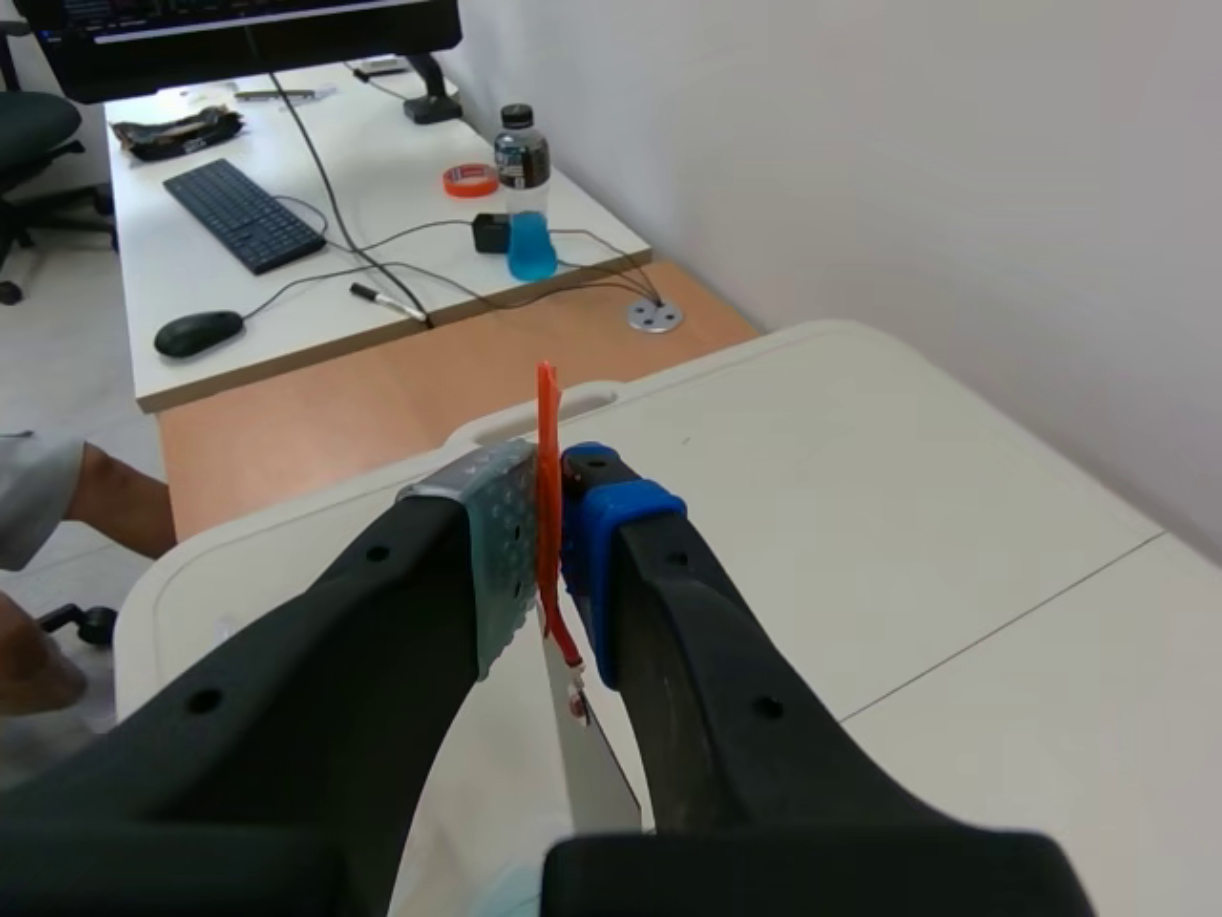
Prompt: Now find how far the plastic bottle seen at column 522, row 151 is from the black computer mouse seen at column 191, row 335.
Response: 46.7 cm

